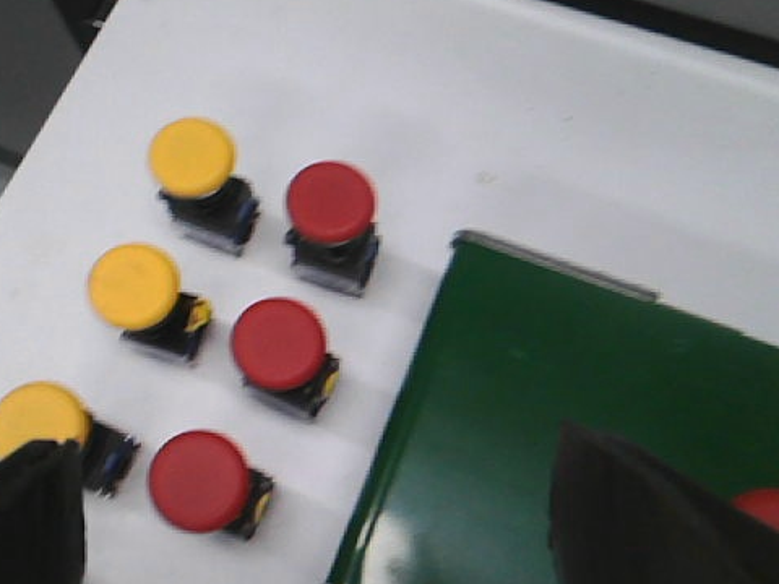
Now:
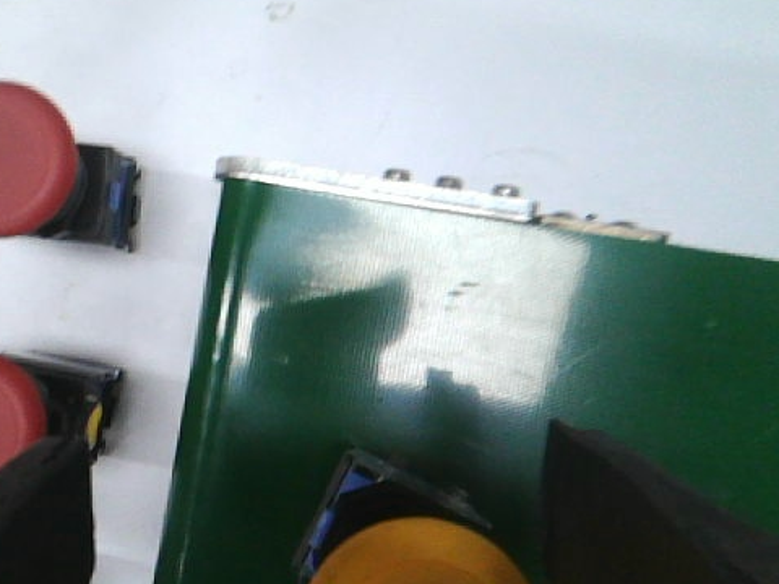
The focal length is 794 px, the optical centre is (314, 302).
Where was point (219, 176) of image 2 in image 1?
[455, 241]
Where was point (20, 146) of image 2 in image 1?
[347, 195]
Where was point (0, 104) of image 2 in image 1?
[342, 171]
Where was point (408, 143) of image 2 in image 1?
hidden
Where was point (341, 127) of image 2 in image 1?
hidden
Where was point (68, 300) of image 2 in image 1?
hidden
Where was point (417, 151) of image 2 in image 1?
hidden
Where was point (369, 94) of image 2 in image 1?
[538, 236]
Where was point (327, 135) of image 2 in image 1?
hidden
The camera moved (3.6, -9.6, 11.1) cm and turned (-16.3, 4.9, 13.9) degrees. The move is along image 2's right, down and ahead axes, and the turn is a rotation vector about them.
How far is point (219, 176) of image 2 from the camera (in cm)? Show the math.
Same point in image 1: (455, 241)
Lens distortion: small
Without the rotation = (455, 241) rotated by (16.3, -4.9, -13.9) degrees = (345, -20)
Disparity in y = -20 − 176 = -196 px
Pixels from centre = -20 − 302 = -322 px
Depth = (focal length × move down − pixels from centre × move ahead) ÷ disparity = (794 × (-9.6) − (-322) × 11.1) ÷ (-196) = (-7622.4 − (-3574.2)) ÷ (-196) = -4048.2 ÷ (-196) = 20.7 cm
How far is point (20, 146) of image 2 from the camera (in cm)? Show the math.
Same point in image 1: (347, 195)
Lens distortion: small
Without the rotation = (347, 195) rotated by (16.3, -4.9, -13.9) degrees = (221, -46)
Disparity in x = 221 − 20 = 201 px
Pixels from centre = 221 − 314 = -93 px
Depth = (focal length × move right − pixels from centre × move ahead) ÷ disparity = (794 × 3.6 − (-93) × 11.1) ÷ 201 = (2858.4 − (-1032.3)) ÷ 201 = 3890.7 ÷ 201 = 19.4 cm
